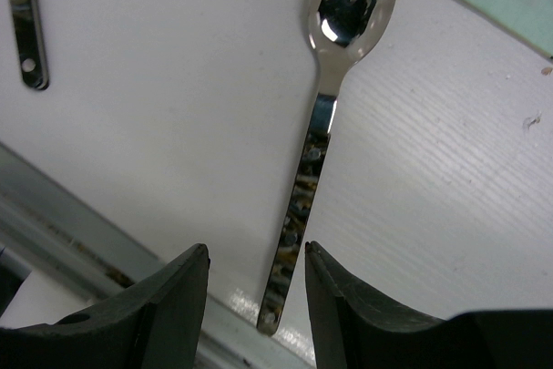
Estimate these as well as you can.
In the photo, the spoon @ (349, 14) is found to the right of the gripper.
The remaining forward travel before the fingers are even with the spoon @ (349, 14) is 10 centimetres.
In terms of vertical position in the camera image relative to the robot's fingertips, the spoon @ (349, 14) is further up.
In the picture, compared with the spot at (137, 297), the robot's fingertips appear higher.
